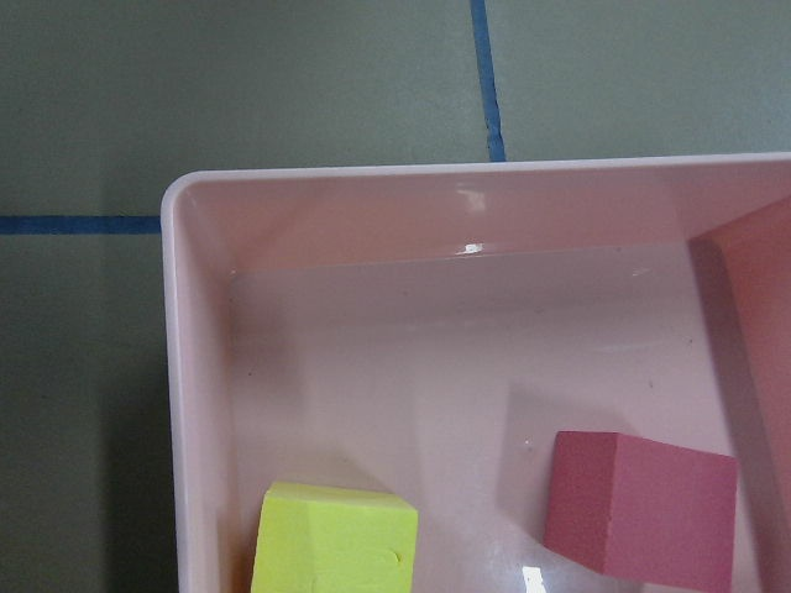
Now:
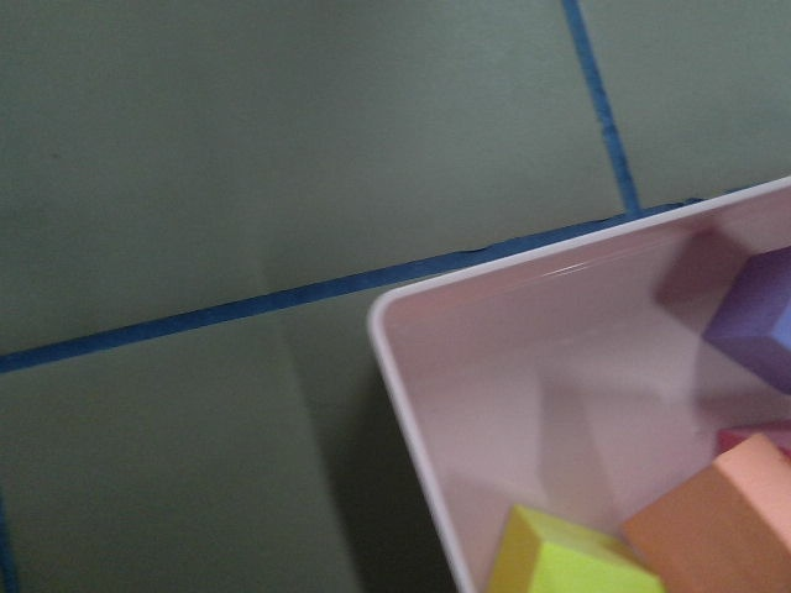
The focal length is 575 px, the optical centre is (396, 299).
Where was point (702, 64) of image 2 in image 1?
[587, 102]
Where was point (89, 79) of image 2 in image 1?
out of view
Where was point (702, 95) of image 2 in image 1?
[584, 128]
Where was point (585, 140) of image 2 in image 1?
[472, 141]
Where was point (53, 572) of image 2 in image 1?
out of view
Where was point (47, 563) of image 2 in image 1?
out of view
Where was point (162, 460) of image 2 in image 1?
out of view
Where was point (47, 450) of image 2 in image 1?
out of view
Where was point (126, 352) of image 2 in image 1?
out of view
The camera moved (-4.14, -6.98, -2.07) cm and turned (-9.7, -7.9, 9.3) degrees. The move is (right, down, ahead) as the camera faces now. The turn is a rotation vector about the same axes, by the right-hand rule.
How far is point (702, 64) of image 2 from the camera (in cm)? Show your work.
Same point in image 1: (587, 102)
Lens distortion: small
With the camera's turn undone = (587, 102) rotated by (9.7, 7.9, -9.3) degrees = (652, -70)
Disparity in y = -70 - 64 = -134 px
Pixels from centre = -70 - 299 = -369 px
Depth = (focal length · move down - pixels from centre · move ahead) / disparity = (575 · (-6.98) - (-369) · (-2.07)) / (-134) = (-4013.5 - 763.83) / (-134) = -4777.33 / (-134) = 35.7 cm
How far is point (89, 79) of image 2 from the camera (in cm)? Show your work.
Same point in image 1: out of view, so can't triangulate
Depth by eye ≈ 33.3 cm
